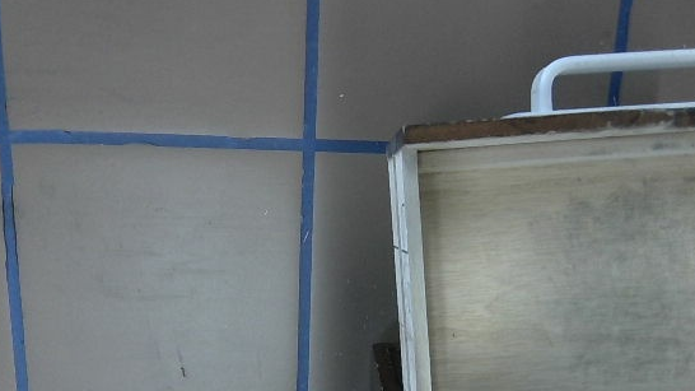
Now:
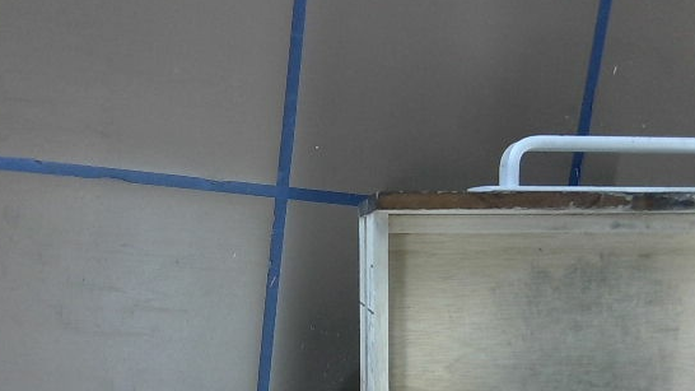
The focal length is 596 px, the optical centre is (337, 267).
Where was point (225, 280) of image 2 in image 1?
[259, 238]
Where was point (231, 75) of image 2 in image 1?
[249, 29]
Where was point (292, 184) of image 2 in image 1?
[318, 136]
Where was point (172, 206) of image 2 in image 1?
[201, 167]
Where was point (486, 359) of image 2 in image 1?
[527, 296]
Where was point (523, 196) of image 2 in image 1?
[557, 119]
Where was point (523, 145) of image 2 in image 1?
[554, 68]
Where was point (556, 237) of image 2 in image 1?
[595, 165]
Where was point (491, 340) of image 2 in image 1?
[532, 276]
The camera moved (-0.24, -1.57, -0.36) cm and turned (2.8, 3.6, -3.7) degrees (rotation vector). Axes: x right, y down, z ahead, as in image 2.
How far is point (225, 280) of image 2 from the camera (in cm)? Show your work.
Match in image 1: (259, 238)
Lens distortion: small
With the camera's turn undone = (259, 238) rotated by (-2.8, -3.6, 3.7) degrees = (222, 261)
Shift in y = 261 - 280 = -19 px
Pixels from centre = 261 - 267 = -6 px
Depth = (focal length * move down - pixels from centre * move ahead) / shift = (596 * (-1.57) - (-6) * (-0.36)) / (-19) = (-935.72 - 2.16) / (-19) = -937.88 / (-19) = 49.4 cm
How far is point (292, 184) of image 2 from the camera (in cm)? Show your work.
Match in image 1: (318, 136)
Lens distortion: small
With the camera's turn undone = (318, 136) rotated by (-2.8, -3.6, 3.7) degrees = (288, 164)
Shift in y = 164 - 184 = -20 px
Pixels from centre = 164 - 267 = -103 px
Depth = (focal length * move down - pixels from centre * move ahead) / shift = (596 * (-1.57) - (-103) * (-0.36)) / (-20) = (-935.72 - 37.08) / (-20) = -972.8 / (-20) = 48.6 cm
